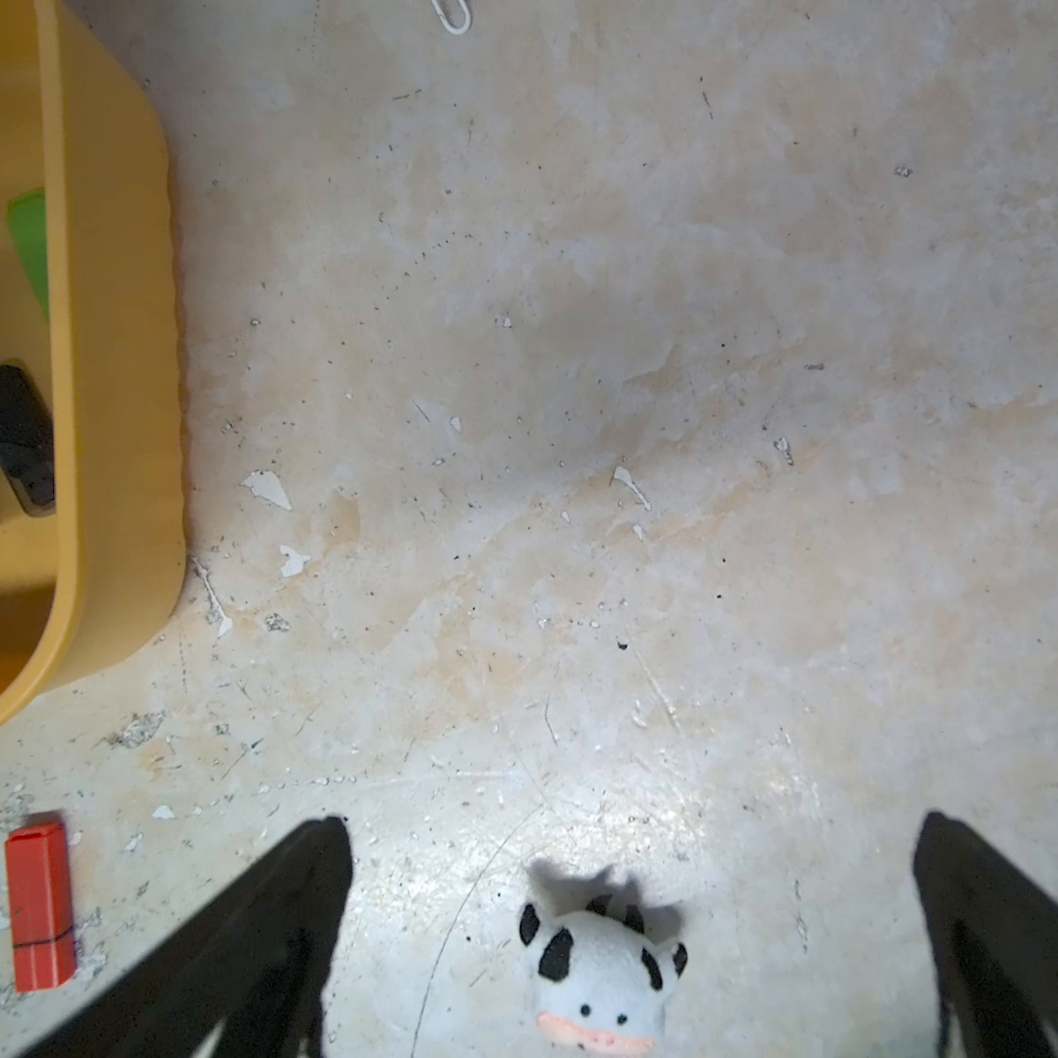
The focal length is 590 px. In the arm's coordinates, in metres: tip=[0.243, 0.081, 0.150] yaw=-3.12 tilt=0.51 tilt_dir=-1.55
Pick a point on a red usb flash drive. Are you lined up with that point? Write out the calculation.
Red usb flash drive: at (40, 883)
Where the gripper would land: (608, 675)
Gap right in the image ≈ -0.216 m
Gap up in the image ≈ -0.072 m
Image right, in the arm's axes = (cos(yaw), sin(yaw)) = (cos(-3.12), sin(-3.12)) = (-1.000, -0.022)
Image up, in the arm's axes = (-sin(yaw), cos(yaw)) = (0.022, -1.000)
Move = gap right × image right + gap up × image up = -0.216 × (-1.000, -0.022) + (-0.072) × (0.022, -1.000) = (0.214, 0.077) m
New position = tip + move = (0.243, 0.081) + (0.214, 0.077) = (0.457, 0.158) m
Distance to move = √(0.214² + 0.077²) = 0.227 m
Lined up (within 0.02 m)? 0.227 ≥ 0.02, so no
